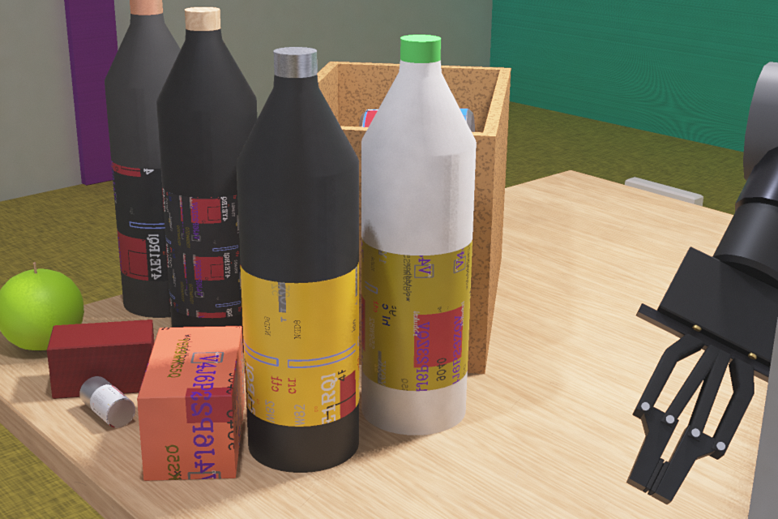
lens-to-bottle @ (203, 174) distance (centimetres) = 94
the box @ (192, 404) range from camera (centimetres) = 79
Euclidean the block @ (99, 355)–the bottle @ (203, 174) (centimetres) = 18
